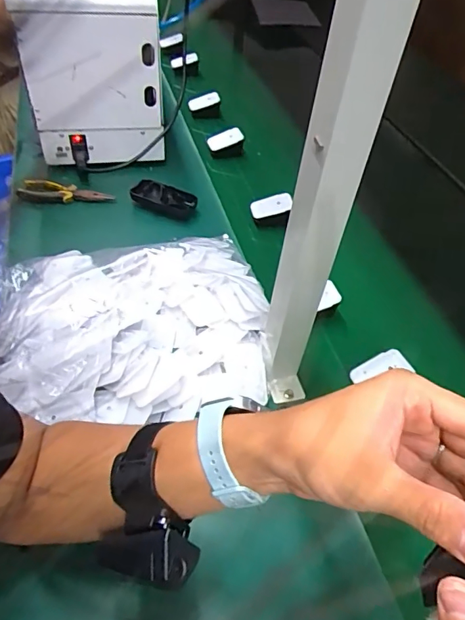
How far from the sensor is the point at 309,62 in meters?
1.824

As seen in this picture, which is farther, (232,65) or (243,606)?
(232,65)

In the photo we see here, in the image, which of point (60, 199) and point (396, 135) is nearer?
point (60, 199)

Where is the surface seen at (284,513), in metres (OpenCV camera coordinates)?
(0.051, 0.200, 0.454)

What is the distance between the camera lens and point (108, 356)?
525 millimetres

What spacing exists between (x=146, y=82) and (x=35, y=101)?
191 mm

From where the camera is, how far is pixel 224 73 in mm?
1262

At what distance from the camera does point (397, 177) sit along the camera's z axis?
3.286 feet

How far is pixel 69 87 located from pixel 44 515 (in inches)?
27.41

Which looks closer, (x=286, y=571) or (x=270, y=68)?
(x=286, y=571)

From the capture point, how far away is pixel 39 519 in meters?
0.356

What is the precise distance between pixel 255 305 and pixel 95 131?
0.461 m

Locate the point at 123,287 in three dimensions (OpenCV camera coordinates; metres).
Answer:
(-0.145, -0.029, 0.618)

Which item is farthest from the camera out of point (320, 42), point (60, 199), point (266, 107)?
point (320, 42)

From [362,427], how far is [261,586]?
26.2cm

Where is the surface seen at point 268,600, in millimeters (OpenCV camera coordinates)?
(32, 258, 411)

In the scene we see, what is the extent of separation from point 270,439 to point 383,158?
92.0 centimetres

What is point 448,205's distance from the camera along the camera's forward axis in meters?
0.932

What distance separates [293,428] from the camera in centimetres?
26.4

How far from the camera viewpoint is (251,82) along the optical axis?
130.8 cm

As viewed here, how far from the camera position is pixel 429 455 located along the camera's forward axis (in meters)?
0.263

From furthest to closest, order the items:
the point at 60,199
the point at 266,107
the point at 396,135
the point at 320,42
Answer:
1. the point at 320,42
2. the point at 266,107
3. the point at 396,135
4. the point at 60,199

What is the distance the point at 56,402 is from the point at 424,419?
1.260 feet
